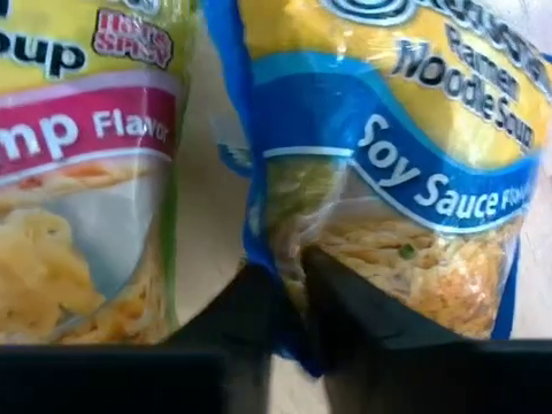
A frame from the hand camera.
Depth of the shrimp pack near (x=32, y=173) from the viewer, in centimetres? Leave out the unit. 7.5
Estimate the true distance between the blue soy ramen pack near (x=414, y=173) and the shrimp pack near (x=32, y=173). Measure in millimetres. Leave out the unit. 82
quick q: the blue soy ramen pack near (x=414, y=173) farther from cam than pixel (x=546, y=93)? no
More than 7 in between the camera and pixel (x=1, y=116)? no
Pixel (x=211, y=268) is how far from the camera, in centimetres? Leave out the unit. 13.5
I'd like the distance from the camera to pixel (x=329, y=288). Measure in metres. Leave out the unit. 0.084
